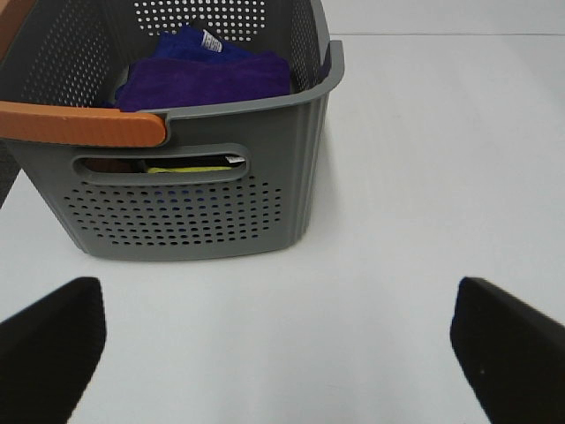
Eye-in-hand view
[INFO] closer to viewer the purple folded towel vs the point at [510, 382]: point at [510, 382]
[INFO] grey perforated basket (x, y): [195, 189]
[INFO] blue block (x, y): not in frame
